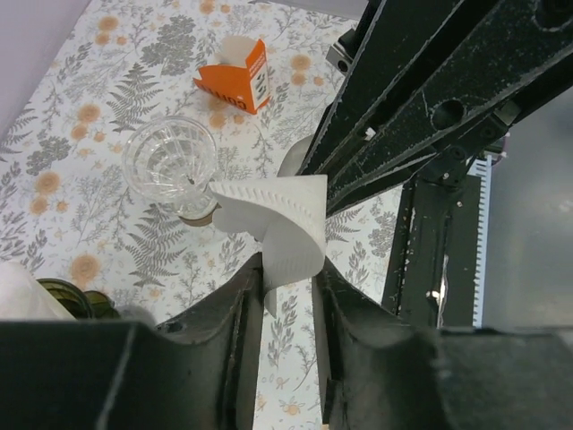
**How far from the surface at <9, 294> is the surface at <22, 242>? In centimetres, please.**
31.0 cm

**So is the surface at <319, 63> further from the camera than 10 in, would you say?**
yes

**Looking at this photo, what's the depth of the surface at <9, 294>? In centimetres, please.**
31.2 cm

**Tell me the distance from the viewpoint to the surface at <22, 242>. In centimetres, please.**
56.2 cm

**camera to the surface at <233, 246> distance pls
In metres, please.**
0.568 m

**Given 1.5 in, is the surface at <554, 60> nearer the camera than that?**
no

